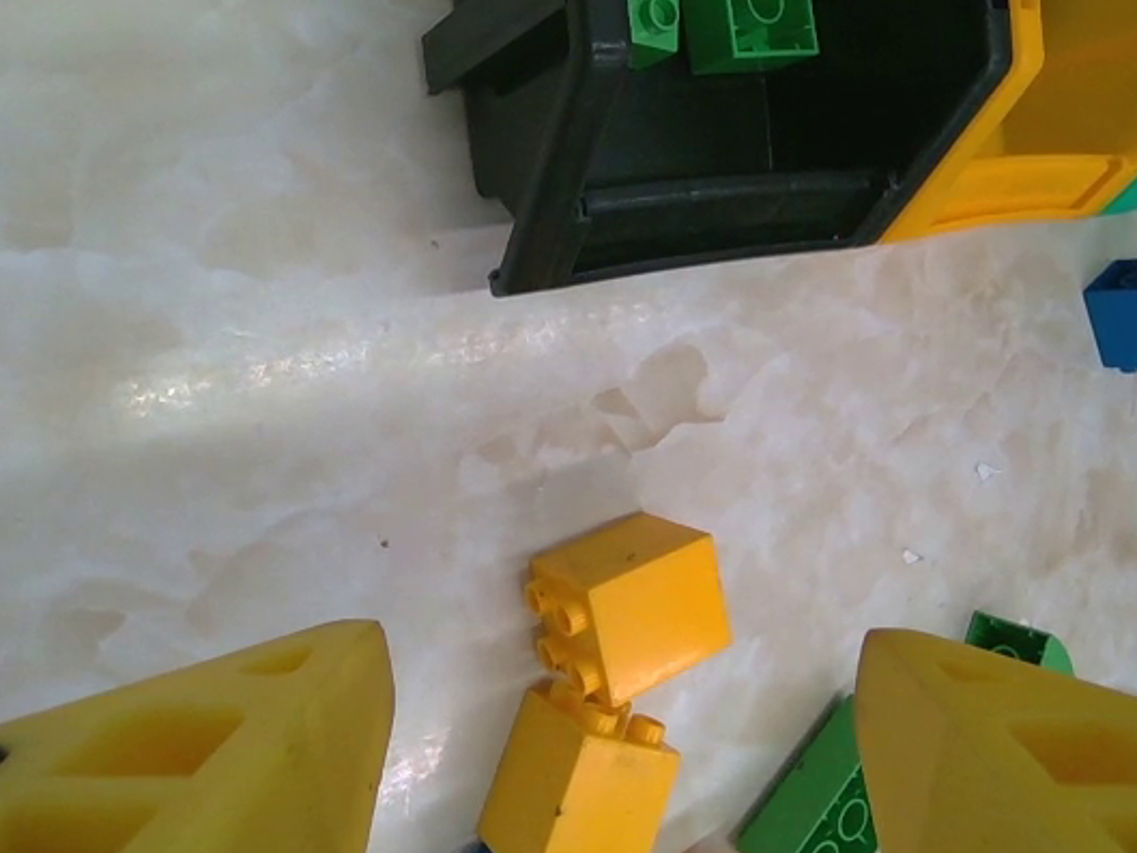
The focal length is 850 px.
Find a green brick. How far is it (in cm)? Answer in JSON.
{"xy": [749, 3], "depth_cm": 22.6}
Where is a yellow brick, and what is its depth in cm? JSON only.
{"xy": [628, 600], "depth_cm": 20.7}
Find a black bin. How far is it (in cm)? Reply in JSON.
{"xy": [839, 132], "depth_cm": 24.0}
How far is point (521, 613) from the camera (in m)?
0.226
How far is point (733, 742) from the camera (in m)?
0.268
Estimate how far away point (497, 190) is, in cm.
20.3
